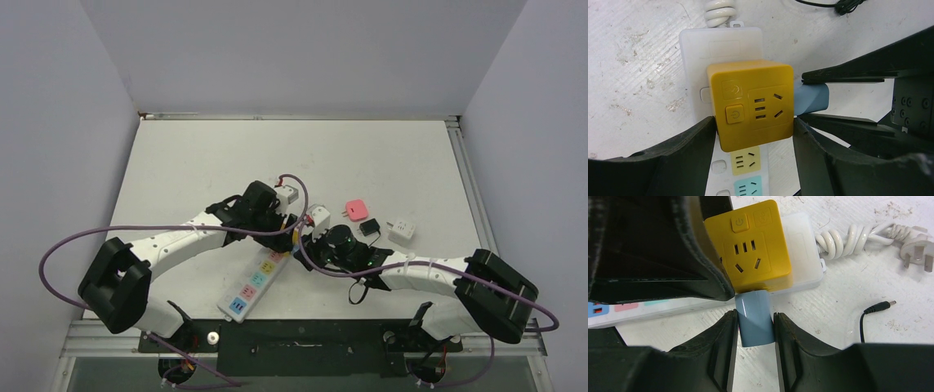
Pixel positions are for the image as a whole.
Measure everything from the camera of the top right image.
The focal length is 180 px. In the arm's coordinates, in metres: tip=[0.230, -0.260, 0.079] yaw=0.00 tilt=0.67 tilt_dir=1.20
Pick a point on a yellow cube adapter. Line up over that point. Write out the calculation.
Yellow cube adapter: at (753, 102)
Going straight down, the gripper lands at: (754, 120)
Error right in the image ≈ -0.005 m
Error up in the image ≈ 0.022 m
Image right, in the arm's axes = (cos(yaw), sin(yaw)) = (cos(0.00), sin(0.00)) = (1.000, 0.000)
Image up, in the arm's axes = (-sin(yaw), cos(yaw)) = (0.000, 1.000)
Move = error right * image right + error up * image up = -0.005 * (1.000, 0.000) + 0.022 * (0.000, 1.000) = (-0.005, 0.022) m
Goal = tip + move = (0.230, -0.260) + (-0.005, 0.022) = (0.225, -0.238) m
Distance to move = sqrt((-0.005)^2 + 0.022^2) = 0.023 m
Lined up to begin with (within 0.02 m)? 0.023 >= 0.02, so no
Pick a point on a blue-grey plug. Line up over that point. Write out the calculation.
Blue-grey plug: at (810, 98)
Going straight down, the gripper lands at: (754, 120)
Error right in the image ≈ 0.051 m
Error up in the image ≈ 0.017 m
Image right, in the arm's axes = (cos(yaw), sin(yaw)) = (cos(0.00), sin(0.00)) = (1.000, 0.000)
Image up, in the arm's axes = (-sin(yaw), cos(yaw)) = (0.000, 1.000)
Move = error right * image right + error up * image up = 0.051 * (1.000, 0.000) + 0.017 * (0.000, 1.000) = (0.051, 0.017) m
Goal = tip + move = (0.230, -0.260) + (0.051, 0.017) = (0.281, -0.243) m
Distance to move = sqrt(0.051^2 + 0.017^2) = 0.054 m
Lined up to begin with (within 0.02 m)? 0.054 >= 0.02, so no
